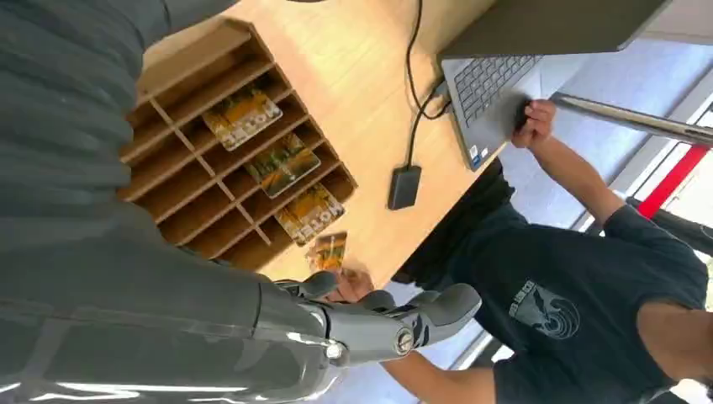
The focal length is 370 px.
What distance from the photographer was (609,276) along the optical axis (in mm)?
681

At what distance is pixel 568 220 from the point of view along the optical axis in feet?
9.479

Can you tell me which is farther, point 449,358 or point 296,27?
point 449,358

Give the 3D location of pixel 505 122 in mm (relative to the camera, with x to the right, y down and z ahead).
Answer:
(274, -151, 669)

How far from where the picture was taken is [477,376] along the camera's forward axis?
648 mm

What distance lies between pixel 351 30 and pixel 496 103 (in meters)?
0.323

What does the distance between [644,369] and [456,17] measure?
63.8cm

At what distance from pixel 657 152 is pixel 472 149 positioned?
2580 mm

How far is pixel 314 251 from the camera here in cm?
55.5

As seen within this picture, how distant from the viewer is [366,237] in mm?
614

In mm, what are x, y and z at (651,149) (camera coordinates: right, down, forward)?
(2019, -376, 2471)

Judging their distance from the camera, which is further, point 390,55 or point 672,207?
point 672,207

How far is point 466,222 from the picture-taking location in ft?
2.976

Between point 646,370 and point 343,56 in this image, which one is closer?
point 343,56

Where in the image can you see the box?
(180,96)

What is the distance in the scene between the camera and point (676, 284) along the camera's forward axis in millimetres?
638

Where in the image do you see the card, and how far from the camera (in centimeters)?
[328, 251], 57.1 centimeters

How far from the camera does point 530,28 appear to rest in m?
0.427

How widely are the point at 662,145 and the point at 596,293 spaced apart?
2.469 m
